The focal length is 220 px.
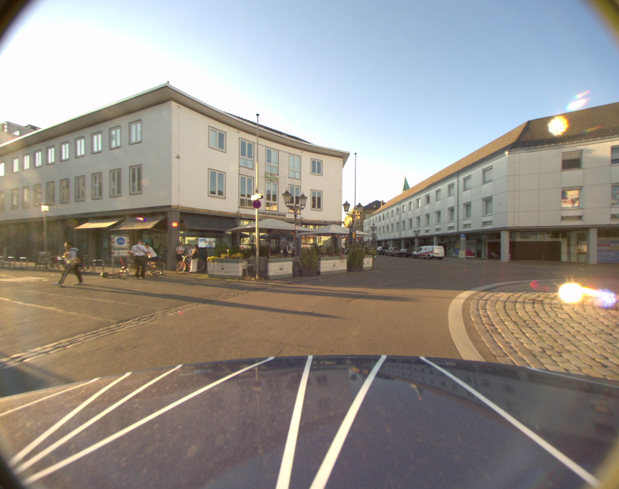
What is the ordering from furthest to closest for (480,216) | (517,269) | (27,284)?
(480,216), (517,269), (27,284)

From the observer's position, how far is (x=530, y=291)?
764 centimetres

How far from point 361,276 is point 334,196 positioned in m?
12.4

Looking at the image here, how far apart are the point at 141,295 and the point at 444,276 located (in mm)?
13879

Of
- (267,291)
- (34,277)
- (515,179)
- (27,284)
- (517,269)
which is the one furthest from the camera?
(515,179)

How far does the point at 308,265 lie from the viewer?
1102cm

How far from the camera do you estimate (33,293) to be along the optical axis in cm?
761

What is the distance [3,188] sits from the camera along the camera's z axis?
22.5 meters

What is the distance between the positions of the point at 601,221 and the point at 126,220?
1583 inches

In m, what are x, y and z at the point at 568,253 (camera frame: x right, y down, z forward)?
(27.97, 0.70, 23.59)

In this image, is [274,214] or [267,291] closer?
[267,291]

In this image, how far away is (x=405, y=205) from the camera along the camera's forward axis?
47.3 meters

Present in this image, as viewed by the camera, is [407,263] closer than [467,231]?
Yes

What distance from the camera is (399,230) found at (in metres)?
50.6

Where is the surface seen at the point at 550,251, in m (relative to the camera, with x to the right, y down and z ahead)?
(26.25, 0.46, 23.77)

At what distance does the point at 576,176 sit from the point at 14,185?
180 ft

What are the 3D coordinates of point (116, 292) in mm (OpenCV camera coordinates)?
(-7122, 1667, 7962)

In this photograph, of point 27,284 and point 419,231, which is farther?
point 419,231

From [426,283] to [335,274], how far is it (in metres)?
4.63

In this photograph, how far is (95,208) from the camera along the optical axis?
1666 centimetres

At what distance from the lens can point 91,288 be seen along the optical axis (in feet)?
28.1

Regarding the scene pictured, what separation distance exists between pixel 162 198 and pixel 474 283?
17813 millimetres

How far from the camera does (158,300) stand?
22.3ft
